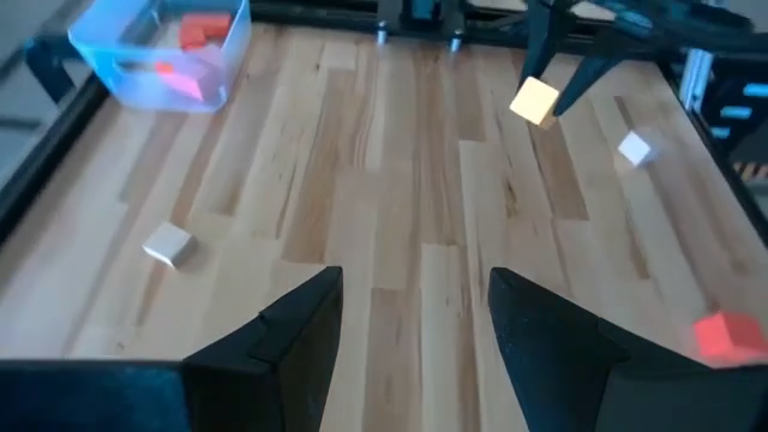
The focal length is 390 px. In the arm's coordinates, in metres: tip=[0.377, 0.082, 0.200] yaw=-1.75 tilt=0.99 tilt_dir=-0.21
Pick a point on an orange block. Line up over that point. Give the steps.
Orange block: pixel (729, 335)
Where the gripper would land: (385, 421)
Gap right in the picture ~ 0.277 m
Gap up in the picture ~ 0.061 m
Picture right, in the arm's axes = (cos(yaw), sin(yaw)) = (cos(-1.75), sin(-1.75)) = (-0.178, -0.984)
Picture up, in the arm's axes = (-sin(yaw), cos(yaw)) = (0.984, -0.178)
Move = gap right * picture right + gap up * picture up = 0.277 * (-0.178, -0.984) + 0.061 * (0.984, -0.178) = (0.011, -0.283) m
Goal = tip + move = (0.377, 0.082) + (0.011, -0.283) = (0.388, -0.201) m
Length of the move = sqrt(0.011**2 + (-0.283)**2) = 0.283 m
Lined up before the move (within 0.02 m)? 0.283 >= 0.02, so no
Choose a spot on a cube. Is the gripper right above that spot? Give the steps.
Cube: pixel (169, 245)
Where the gripper would land: (385, 421)
Gap right in the picture ~ -0.188 m
Gap up in the picture ~ 0.130 m
Picture right, in the arm's axes = (cos(yaw), sin(yaw)) = (cos(-1.75), sin(-1.75)) = (-0.178, -0.984)
Picture up, in the arm's axes = (-sin(yaw), cos(yaw)) = (0.984, -0.178)
Move = gap right * picture right + gap up * picture up = -0.188 * (-0.178, -0.984) + 0.130 * (0.984, -0.178) = (0.161, 0.162) m
Goal = tip + move = (0.377, 0.082) + (0.161, 0.162) = (0.538, 0.244) m
Length of the move = sqrt(0.161**2 + 0.162**2) = 0.228 m
Lined up (within 0.02 m)? 0.228 >= 0.02, so no
